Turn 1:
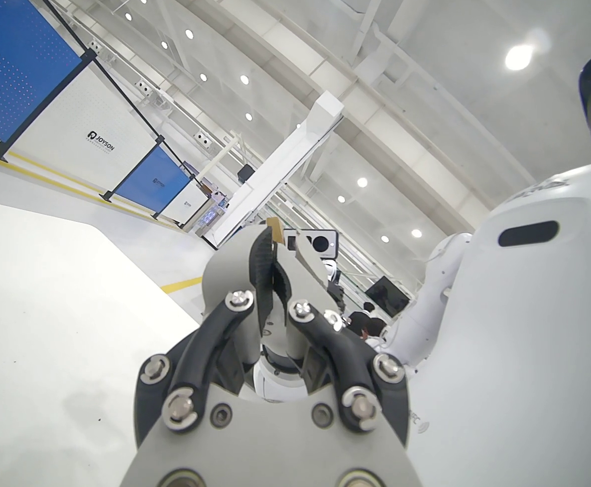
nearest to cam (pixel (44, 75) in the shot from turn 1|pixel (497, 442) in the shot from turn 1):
Pixel (497, 442) in the shot from turn 1
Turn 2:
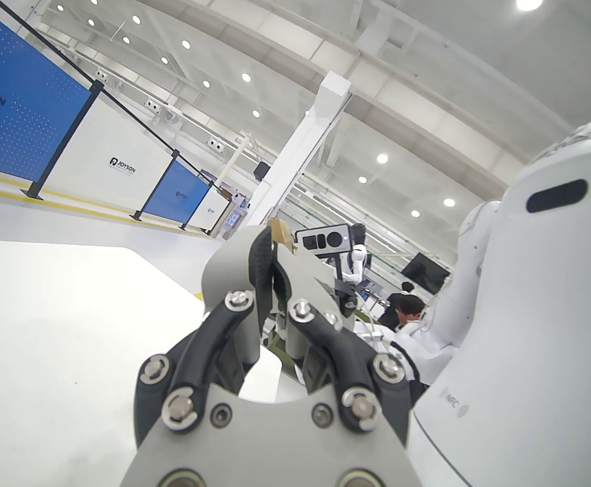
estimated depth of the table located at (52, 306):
32.8 centimeters
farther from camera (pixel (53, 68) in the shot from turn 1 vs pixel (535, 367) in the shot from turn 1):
Pixel (53, 68) in the shot from turn 1
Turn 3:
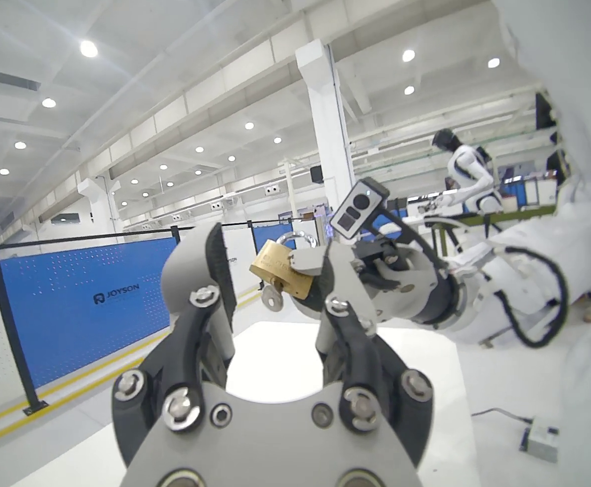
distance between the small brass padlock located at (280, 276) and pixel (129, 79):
1027.6 centimeters
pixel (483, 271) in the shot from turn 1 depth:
28.7 centimeters
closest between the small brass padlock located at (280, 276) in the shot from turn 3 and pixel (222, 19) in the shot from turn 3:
The small brass padlock located at (280, 276) in the shot from turn 3
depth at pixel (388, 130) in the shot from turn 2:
739.9 centimeters
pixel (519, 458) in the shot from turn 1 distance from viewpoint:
14.8 centimeters
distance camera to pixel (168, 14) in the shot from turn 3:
562.4 centimeters
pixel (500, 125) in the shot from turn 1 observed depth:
619.6 centimeters
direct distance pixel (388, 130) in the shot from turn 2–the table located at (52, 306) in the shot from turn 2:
853.9 centimeters
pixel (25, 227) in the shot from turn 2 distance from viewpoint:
134.2 centimeters
